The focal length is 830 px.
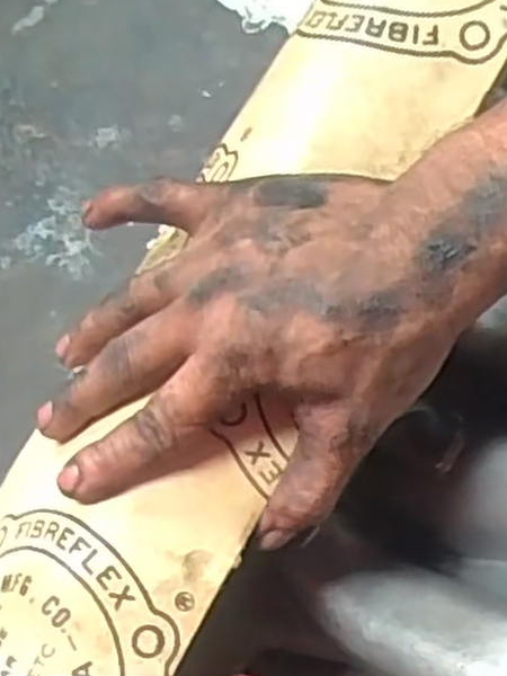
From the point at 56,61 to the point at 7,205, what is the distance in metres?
0.153

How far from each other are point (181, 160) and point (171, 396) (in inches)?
17.09

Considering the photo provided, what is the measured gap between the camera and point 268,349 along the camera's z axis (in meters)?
0.279

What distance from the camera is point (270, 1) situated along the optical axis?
779 millimetres

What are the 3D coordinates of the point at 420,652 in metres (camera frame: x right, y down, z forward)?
(0.071, 0.133, 0.338)

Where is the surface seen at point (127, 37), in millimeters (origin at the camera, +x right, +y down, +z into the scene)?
(-108, -251, 761)

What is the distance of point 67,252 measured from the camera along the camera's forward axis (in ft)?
2.123

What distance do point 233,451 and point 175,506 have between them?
0.099 feet

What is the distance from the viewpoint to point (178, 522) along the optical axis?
0.994ft

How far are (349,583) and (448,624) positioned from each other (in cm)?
5.5

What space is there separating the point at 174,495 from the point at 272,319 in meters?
0.077

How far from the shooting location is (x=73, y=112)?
2.357 ft

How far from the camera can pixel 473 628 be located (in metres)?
0.331

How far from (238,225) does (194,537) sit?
0.114 m

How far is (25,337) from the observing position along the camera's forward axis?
0.606m

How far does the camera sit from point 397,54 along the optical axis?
352 millimetres

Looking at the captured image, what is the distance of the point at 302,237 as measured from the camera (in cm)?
29.8

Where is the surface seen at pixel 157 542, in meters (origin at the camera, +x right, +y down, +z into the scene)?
(-0.036, 0.076, 0.300)
